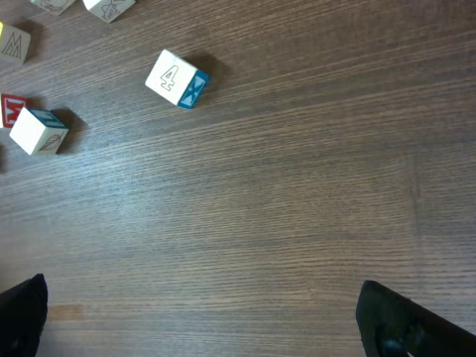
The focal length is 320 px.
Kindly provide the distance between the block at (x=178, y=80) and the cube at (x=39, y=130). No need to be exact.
130 mm
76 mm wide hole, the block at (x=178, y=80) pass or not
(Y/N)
Y
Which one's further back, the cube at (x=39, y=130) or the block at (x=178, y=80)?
The cube
